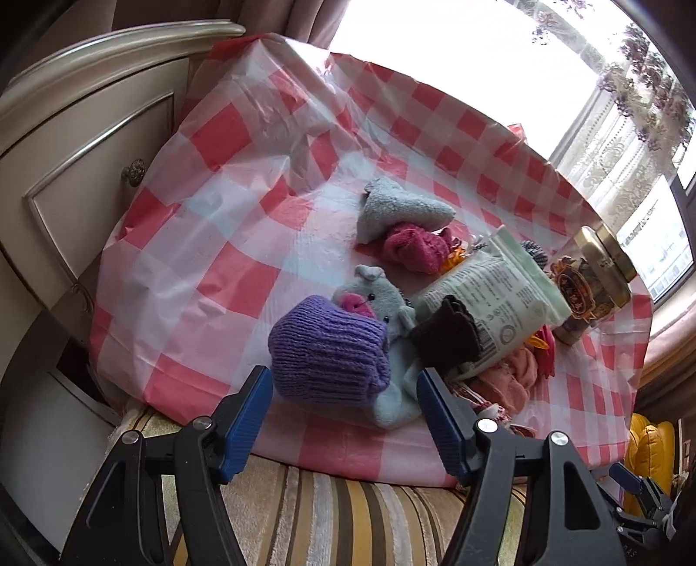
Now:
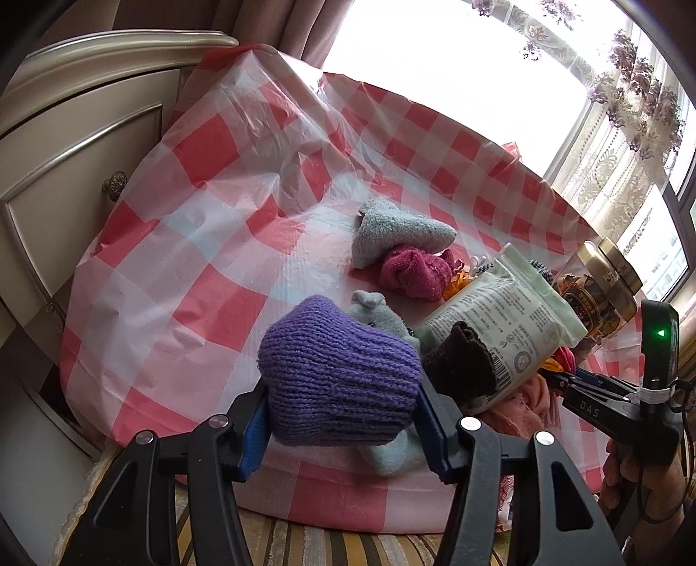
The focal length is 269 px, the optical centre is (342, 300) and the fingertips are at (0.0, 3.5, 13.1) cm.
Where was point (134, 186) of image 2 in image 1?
[155, 173]
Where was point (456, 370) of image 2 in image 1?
[444, 337]
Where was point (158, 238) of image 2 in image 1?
[180, 220]
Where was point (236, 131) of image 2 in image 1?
[248, 118]
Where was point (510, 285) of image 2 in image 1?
[500, 264]
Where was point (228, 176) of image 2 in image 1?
[241, 159]
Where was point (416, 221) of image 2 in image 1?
[416, 201]
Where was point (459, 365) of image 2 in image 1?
[447, 334]
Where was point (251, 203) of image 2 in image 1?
[264, 184]
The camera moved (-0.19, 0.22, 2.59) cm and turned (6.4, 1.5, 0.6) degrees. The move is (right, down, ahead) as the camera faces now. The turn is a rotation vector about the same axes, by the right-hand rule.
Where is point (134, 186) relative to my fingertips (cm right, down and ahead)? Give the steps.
Match in image 1: (155, 173)
Lens distortion: too large to triangulate
Estimated depth ≈ 14.9 cm
Right of the camera ≈ -16.4 cm
Down from the camera ≈ -9.0 cm
Offset = (right, down, depth) - fingertips = (-16.4, -9.0, 14.9) - (0.0, 3.5, 13.1) = (-16.4, -12.5, 1.8) cm
Between the fingers? no
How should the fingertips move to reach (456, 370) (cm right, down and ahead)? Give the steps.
Match in image 1: (444, 337)
Lens distortion: too large to triangulate
Estimated depth ≈ 14.6 cm
Right of the camera ≈ 6.8 cm
Down from the camera ≈ 4.1 cm
Offset = (right, down, depth) - fingertips = (6.8, 4.1, 14.6) - (0.0, 3.5, 13.1) = (6.8, 0.6, 1.5) cm
Between the fingers? no
